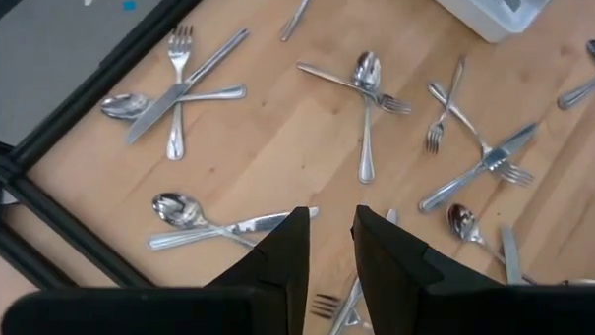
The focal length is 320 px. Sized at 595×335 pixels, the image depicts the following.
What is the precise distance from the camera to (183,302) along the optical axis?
35mm

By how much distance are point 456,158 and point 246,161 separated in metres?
0.291

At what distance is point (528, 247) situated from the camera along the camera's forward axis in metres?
0.422

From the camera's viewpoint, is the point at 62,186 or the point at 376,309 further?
the point at 62,186

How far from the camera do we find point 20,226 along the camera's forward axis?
38.7cm

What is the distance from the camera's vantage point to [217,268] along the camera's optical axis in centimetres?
39.6

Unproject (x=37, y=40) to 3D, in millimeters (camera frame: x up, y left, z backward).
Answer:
(539, 1103, -1361)

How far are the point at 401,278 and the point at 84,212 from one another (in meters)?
0.440

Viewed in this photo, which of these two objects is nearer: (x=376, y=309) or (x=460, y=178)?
(x=376, y=309)

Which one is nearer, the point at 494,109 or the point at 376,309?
the point at 376,309

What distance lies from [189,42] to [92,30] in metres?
1.264

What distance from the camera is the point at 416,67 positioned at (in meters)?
0.463

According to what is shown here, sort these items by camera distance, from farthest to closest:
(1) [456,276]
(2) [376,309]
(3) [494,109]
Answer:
(3) [494,109] > (2) [376,309] > (1) [456,276]

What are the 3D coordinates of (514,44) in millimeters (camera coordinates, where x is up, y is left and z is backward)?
(190, -335, -480)

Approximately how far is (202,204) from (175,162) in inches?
2.59

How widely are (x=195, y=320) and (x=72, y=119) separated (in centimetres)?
47.5

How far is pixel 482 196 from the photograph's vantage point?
0.431 metres

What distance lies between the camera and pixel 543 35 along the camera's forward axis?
486 mm

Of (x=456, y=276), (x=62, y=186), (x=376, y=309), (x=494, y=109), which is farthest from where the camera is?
(x=494, y=109)

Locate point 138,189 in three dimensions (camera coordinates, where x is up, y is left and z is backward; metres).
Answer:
(-0.027, 0.203, -0.407)

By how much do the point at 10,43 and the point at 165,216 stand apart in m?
1.534

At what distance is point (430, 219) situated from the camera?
1.383 ft

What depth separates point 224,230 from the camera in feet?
1.320
